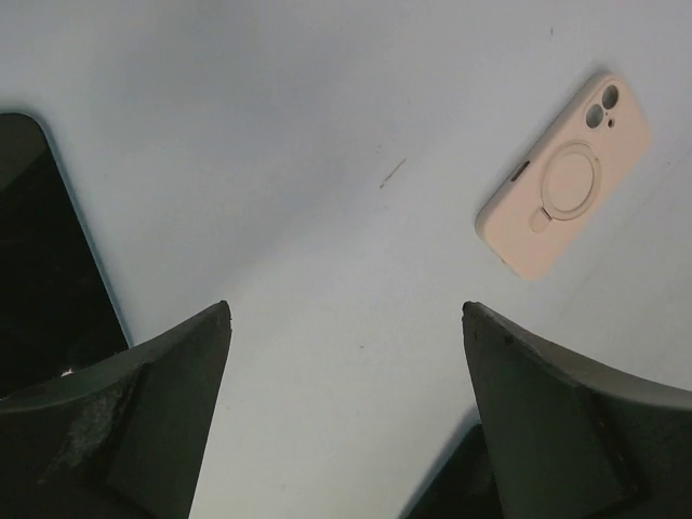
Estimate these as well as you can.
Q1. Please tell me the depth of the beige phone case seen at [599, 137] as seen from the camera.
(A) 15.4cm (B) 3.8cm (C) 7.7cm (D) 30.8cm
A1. D

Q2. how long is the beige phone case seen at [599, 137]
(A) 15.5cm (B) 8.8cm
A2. A

